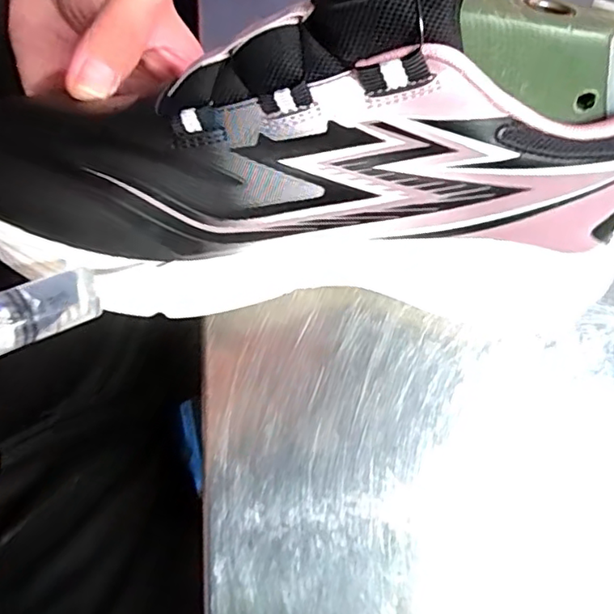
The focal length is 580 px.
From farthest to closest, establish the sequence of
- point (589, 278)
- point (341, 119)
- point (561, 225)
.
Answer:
point (589, 278) > point (561, 225) > point (341, 119)

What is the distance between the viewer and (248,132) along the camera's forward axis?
175 mm

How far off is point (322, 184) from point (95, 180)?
0.239 feet

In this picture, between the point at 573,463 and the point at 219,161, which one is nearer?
the point at 219,161

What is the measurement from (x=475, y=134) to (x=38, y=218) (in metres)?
0.145

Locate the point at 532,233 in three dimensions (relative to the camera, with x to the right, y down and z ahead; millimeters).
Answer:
(79, -27, 197)

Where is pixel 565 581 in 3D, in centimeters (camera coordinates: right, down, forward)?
(11.4, 11.5, 27.3)

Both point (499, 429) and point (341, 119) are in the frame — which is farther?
point (499, 429)

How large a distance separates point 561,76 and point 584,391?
15.8 centimetres

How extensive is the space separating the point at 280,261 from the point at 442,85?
86 millimetres

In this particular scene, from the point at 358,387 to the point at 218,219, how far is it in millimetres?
125

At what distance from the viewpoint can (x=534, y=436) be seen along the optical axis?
10.90 inches

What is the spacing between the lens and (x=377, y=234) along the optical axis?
20.2cm

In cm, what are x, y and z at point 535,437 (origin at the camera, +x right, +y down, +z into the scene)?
(10.6, 5.7, 27.7)

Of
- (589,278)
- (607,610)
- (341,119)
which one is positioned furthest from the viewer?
(607,610)

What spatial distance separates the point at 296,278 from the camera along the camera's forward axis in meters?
0.224

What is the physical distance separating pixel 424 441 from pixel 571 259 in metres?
0.113

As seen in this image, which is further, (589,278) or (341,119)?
(589,278)

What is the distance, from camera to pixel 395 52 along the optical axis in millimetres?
155

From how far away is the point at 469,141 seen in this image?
17.0 cm

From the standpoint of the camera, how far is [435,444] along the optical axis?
0.279 metres

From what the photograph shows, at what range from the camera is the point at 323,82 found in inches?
6.45

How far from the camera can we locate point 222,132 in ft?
0.578
